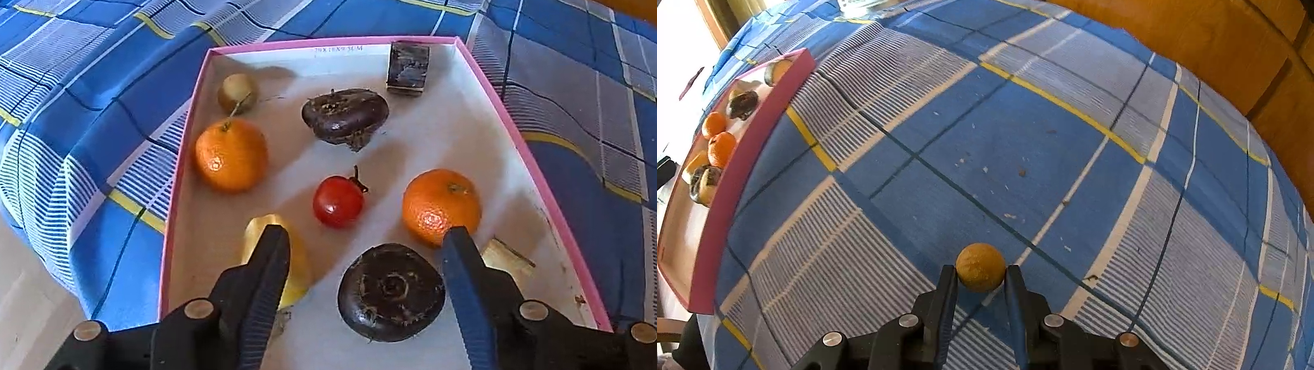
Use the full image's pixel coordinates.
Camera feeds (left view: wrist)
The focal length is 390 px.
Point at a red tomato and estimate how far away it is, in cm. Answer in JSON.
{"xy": [337, 200], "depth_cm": 18.5}
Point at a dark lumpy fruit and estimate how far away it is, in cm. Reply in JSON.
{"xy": [346, 117], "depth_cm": 21.5}
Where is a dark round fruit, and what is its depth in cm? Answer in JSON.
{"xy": [390, 292], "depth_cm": 15.0}
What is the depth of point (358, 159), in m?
0.232
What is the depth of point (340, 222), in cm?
18.7
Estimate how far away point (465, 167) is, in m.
0.231
